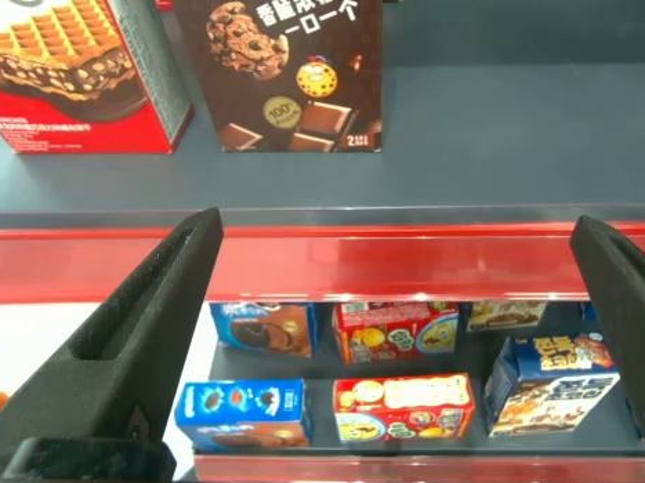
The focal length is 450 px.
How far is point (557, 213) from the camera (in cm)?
21.1
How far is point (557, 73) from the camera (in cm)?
27.9
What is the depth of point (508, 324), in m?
0.58
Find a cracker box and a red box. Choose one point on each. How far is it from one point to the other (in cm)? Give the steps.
Cracker box: at (417, 406), depth ≈ 45.4 cm
Red box: at (386, 331), depth ≈ 52.6 cm
Offset across the image ≈ 6.9 cm
Depth offset = 52.6 - 45.4 = 7.2 cm
Straight-line distance = sqrt(offset across the image^2 + depth offset^2) = sqrt(6.9^2 + 7.2^2) = 10.0 cm
